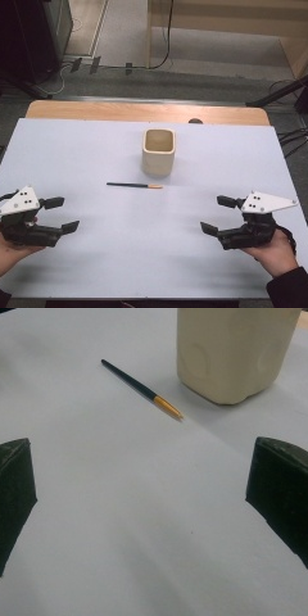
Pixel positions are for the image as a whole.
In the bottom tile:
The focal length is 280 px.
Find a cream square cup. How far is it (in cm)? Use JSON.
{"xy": [234, 350], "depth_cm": 22.3}
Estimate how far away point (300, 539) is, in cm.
7.9
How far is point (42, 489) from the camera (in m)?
0.227
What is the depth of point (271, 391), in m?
0.276
